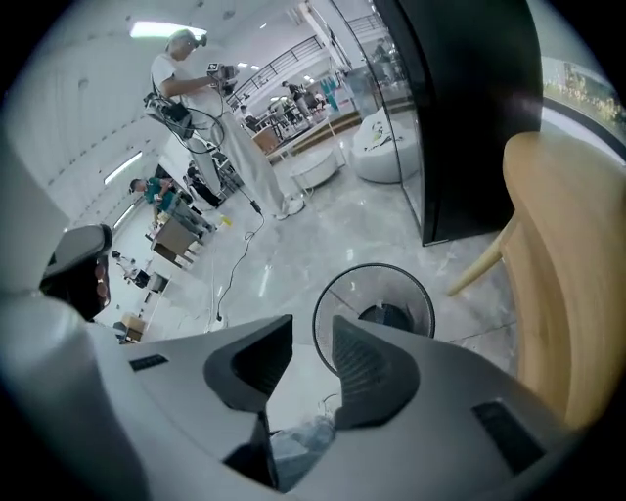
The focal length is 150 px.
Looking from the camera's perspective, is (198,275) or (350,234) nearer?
(350,234)

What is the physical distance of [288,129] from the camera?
3.025 m

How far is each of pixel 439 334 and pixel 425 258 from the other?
26.6 centimetres

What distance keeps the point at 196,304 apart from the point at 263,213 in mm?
1146

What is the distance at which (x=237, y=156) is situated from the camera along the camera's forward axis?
777 mm

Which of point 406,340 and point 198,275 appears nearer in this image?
point 406,340

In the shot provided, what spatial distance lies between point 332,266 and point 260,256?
1.956ft

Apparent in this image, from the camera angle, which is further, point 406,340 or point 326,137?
point 326,137

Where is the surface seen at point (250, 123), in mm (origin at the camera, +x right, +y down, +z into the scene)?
(-1621, -3149, 2967)

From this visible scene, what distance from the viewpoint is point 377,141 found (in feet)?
2.934

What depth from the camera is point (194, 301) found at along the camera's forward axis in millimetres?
1207

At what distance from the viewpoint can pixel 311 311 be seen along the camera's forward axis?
0.595m

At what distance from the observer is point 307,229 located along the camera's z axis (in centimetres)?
93.8

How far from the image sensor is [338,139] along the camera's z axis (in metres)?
1.979

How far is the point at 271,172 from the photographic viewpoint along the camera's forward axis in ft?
3.129

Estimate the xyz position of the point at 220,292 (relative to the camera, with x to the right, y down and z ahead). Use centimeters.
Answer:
(-75.1, 36.3, 104.4)

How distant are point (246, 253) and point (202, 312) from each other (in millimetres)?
641

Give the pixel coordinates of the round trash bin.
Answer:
(375,299)
